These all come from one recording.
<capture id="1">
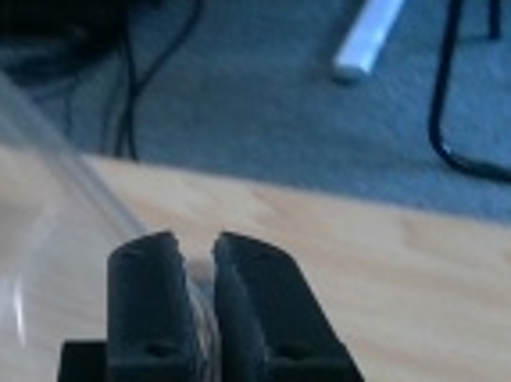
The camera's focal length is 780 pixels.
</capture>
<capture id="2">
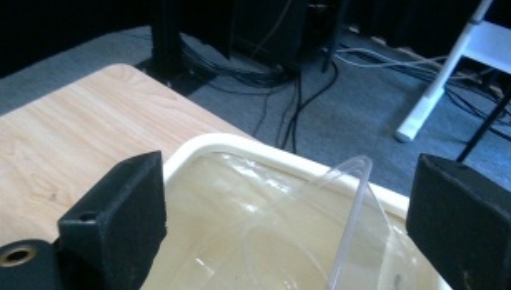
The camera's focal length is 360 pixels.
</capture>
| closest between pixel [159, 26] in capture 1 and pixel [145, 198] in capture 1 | pixel [145, 198] in capture 1 |
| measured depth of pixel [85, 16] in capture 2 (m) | 1.2 |
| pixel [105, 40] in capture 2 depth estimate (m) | 1.5 |
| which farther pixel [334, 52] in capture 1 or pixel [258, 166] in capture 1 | pixel [334, 52] in capture 1 |
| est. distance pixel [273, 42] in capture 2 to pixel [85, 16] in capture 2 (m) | 0.7 |
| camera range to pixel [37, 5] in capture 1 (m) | 1.6 |
